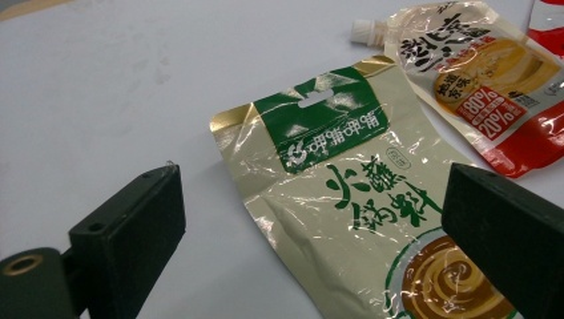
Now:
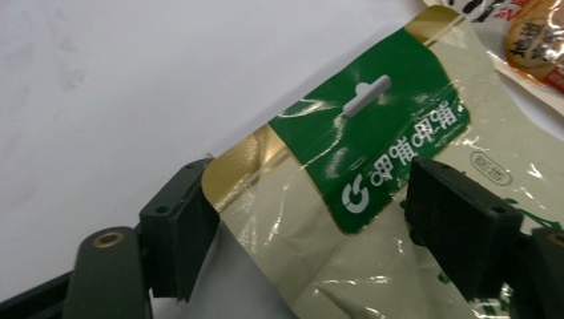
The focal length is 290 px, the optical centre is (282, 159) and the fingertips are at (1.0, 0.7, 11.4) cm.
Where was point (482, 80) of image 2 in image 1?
[404, 103]
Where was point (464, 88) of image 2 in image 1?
[389, 106]
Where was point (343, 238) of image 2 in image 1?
[285, 174]
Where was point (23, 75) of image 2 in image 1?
[139, 74]
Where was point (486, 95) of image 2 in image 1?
[406, 113]
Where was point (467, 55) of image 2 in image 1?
[395, 86]
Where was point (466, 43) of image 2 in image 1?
[395, 79]
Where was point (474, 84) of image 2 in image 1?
[397, 105]
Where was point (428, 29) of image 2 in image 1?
[369, 69]
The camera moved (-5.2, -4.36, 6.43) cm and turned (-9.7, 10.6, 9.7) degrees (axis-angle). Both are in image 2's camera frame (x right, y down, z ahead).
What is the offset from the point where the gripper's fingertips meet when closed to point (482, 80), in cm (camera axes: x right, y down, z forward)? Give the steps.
In image 1: (404, 103)
Lens distortion: small
Corrected for the turn = (404, 103) rotated by (9.7, -10.6, -9.7) degrees = (335, 39)
Shift in x = 335 - 482 = -147 px
Pixels from centre = 335 - 282 = 53 px
Depth = (focal length * move right - pixels from centre * move ahead) / shift = (290 * (-5.2) - 53 * 6.43) / (-147) = (-1508 - 340.79) / (-147) = -1848.79 / (-147) = 12.6 cm
Right of the camera = (x - centre x) * depth / focal length = (482 - 282) * 12.6 / 290 = 8.7 cm
Down from the camera = (y - centre y) * depth / focal length = (80 - 159) * 12.6 / 290 = -3.4 cm
Offset = (right, down, depth) - fingertips = (8.7, -3.4, 12.6) - (1.0, 0.7, 11.4) = (7.7, -4.1, 1.2) cm
Between the fingers? no
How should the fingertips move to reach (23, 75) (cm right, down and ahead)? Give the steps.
In image 1: (139, 74)
Lens distortion: small
Corrected for the turn = (139, 74) rotated by (9.7, -10.6, -9.7) degrees = (32, 38)
Shift in y = 38 - 75 = -37 px
Pixels from centre = 38 - 159 = -121 px
Depth = (focal length * move down - pixels from centre * move ahead) / shift = (290 * (-4.36) - (-121) * 6.43) / (-37) = (-1264.4 - (-778.03)) / (-37) = -486.37 / (-37) = 13.1 cm
Right of the camera = (x - centre x) * depth / focal length = (23 - 282) * 13.1 / 290 = -11.7 cm
Down from the camera = (y - centre y) * depth / focal length = (75 - 159) * 13.1 / 290 = -3.8 cm
Offset = (right, down, depth) - fingertips = (-11.7, -3.8, 13.1) - (1.0, 0.7, 11.4) = (-12.7, -4.5, 1.7) cm
Between the fingers? no
